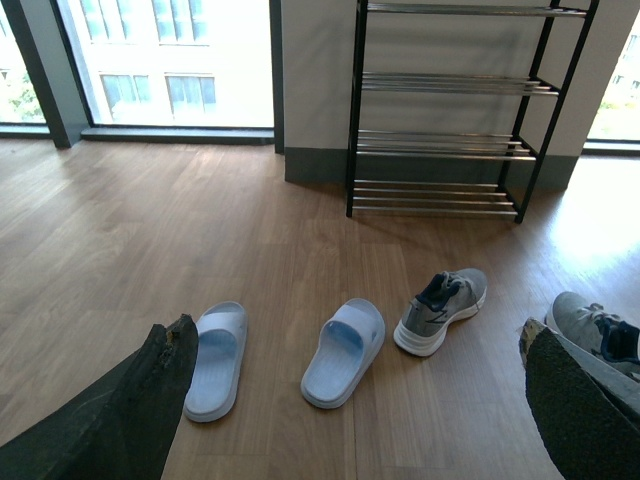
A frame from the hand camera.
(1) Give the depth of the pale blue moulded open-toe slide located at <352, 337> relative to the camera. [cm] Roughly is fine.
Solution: About 71 centimetres.
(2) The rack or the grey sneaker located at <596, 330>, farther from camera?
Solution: The rack.
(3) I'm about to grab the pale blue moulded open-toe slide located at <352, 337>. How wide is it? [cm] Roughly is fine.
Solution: About 10 centimetres.
